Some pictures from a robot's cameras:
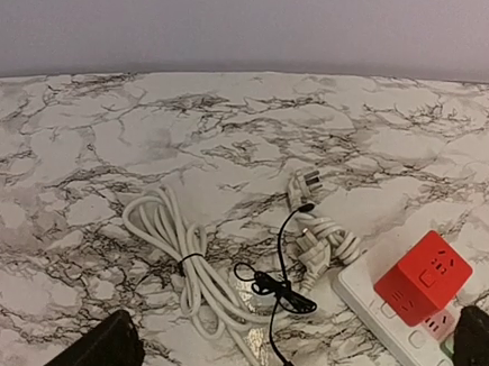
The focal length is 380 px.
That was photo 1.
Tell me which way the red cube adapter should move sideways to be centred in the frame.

left

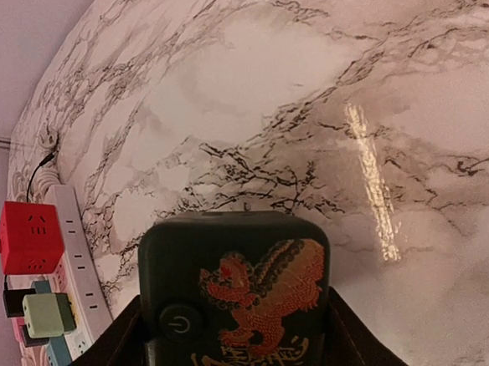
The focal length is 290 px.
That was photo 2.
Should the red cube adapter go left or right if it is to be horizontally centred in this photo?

right

